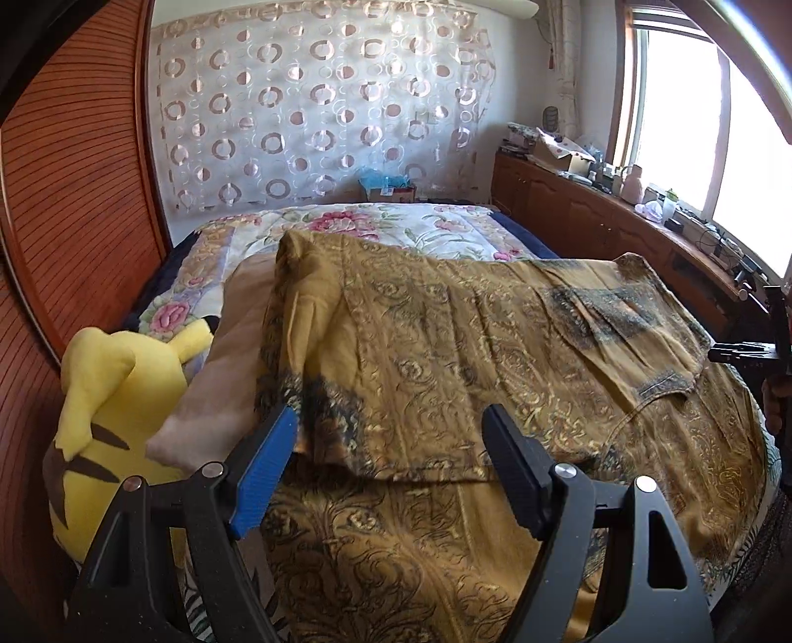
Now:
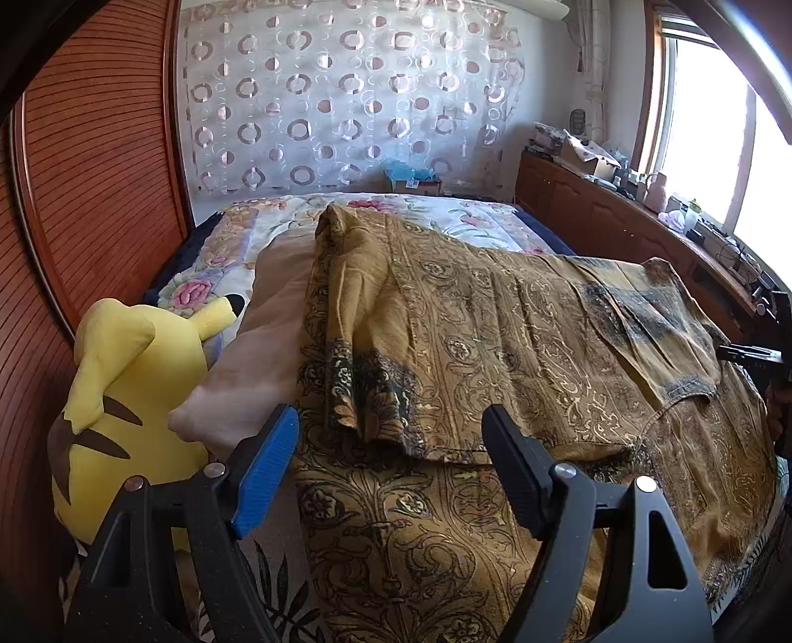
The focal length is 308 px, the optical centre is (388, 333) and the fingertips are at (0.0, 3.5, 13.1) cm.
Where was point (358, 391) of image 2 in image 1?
[309, 417]
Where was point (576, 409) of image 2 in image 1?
[536, 420]
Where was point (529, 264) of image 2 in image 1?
[492, 273]
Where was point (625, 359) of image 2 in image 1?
[592, 363]
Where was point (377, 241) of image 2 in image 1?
[331, 265]
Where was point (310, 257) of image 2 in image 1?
[270, 283]
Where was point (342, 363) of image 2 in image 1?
[291, 392]
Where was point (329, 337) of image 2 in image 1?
[281, 366]
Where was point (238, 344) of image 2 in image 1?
[204, 374]
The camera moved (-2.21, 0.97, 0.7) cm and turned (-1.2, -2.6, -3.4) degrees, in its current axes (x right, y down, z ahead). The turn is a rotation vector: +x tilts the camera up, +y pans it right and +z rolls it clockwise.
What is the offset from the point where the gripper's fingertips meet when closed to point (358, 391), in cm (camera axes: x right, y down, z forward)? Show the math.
In image 1: (309, 417)
Lens distortion: too large to triangulate
Depth ≈ 14.5 cm
Right of the camera = (x - centre x) * depth / focal length = (358 - 388) * 14.5 / 308 = -1.4 cm
Down from the camera = (y - centre y) * depth / focal length = (391 - 333) * 14.5 / 308 = 2.7 cm
From the fingertips = (right, down, depth) - fingertips = (-1.4, 2.7, 14.5) - (0.0, 3.5, 13.1) = (-1.4, -0.8, 1.4) cm
Would closing now pinch that exact spot? no
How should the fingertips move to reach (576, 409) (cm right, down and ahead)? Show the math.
In image 1: (536, 420)
Lens distortion: too large to triangulate
Depth ≈ 17.1 cm
Right of the camera ≈ 12.5 cm
Down from the camera ≈ 5.0 cm
From the fingertips = (right, down, depth) - fingertips = (12.5, 5.0, 17.1) - (0.0, 3.5, 13.1) = (12.5, 1.5, 4.0) cm
Would closing now pinch that exact spot? no
